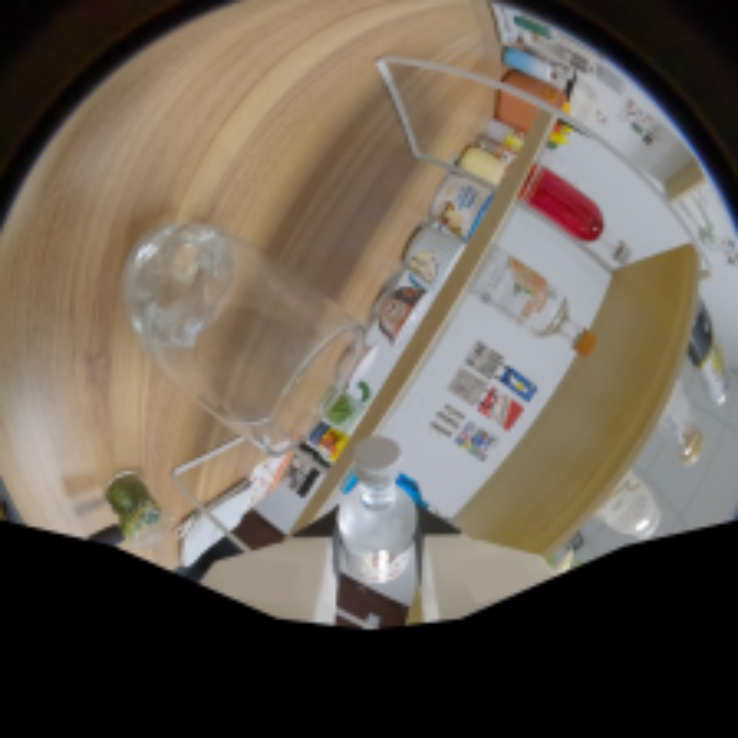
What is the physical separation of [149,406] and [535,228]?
2222 millimetres

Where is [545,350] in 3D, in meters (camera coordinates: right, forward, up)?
(1.224, 1.735, 0.140)

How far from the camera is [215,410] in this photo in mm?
91

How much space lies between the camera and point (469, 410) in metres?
1.946

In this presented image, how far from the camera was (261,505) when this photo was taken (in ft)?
8.677

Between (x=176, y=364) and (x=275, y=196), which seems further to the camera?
(x=275, y=196)

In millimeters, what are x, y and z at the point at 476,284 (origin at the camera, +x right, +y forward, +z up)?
(66, 164, 53)

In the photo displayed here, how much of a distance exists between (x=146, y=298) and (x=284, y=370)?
0.245 feet

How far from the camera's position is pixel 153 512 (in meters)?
0.168

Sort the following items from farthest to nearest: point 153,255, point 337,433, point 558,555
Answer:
1. point 337,433
2. point 558,555
3. point 153,255

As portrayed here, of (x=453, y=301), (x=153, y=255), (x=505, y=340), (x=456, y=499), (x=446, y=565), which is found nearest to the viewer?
(x=446, y=565)

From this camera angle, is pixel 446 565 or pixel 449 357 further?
pixel 449 357

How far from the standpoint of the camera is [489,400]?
74.64 inches

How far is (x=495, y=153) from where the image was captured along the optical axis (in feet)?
1.441

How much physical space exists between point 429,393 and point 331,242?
1.802 meters

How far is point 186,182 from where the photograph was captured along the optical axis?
11.2 centimetres

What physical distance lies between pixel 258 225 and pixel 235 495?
16.97 inches

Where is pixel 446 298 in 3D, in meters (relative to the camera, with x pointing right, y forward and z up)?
(0.042, 0.148, 0.039)

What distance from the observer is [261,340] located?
0.082 m

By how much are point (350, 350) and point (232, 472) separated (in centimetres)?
40.4

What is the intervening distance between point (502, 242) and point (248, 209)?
2.009 metres

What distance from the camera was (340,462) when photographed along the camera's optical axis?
0.596 ft

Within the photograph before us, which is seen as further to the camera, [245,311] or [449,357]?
[449,357]
